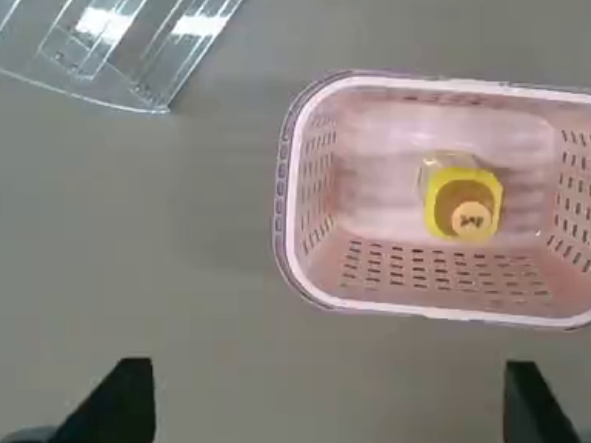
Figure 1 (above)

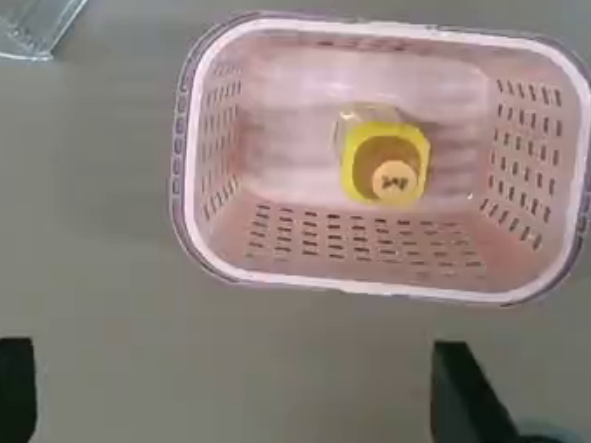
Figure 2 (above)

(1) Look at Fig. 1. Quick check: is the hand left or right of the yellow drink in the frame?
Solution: Left
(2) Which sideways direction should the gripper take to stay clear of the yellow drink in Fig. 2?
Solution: Left
